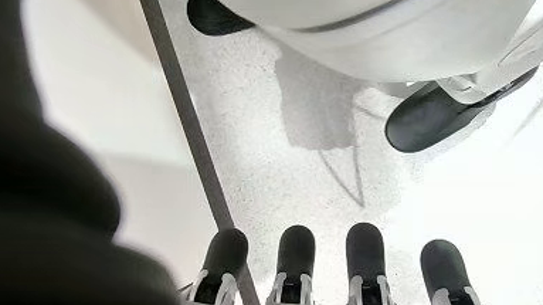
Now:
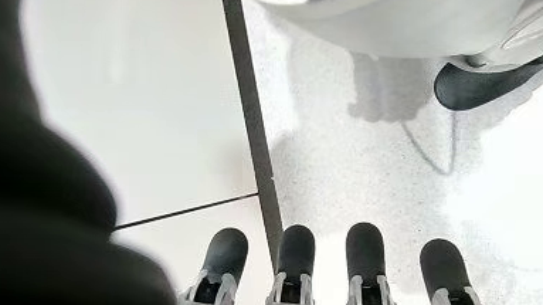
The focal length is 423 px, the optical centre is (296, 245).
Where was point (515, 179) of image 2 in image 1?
[477, 211]
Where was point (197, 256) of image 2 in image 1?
out of view
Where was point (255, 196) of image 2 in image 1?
hidden
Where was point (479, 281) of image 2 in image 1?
out of view
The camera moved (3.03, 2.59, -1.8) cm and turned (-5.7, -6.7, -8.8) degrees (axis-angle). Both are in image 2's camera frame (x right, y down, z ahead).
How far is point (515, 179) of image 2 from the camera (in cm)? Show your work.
Match in image 1: (477, 211)
Lens distortion: small
Corrected for the turn = (477, 211) rotated by (5.7, 6.7, 8.8) degrees = (548, 199)
Disparity in x = 548 − 515 = 33 px
Pixels from centre = 548 − 296 = 252 px
Depth = (focal length × move right − pixels from centre × move ahead) / disparity = (423 × 3.03 − 252 × (-1.8)) / 33 = (1281.69 − (-453.6)) / 33 = 1735.29 / 33 = 52.6 cm
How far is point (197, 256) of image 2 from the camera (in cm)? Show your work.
Match in image 1: out of view, so can't triangulate
Depth ≈ 43.0 cm
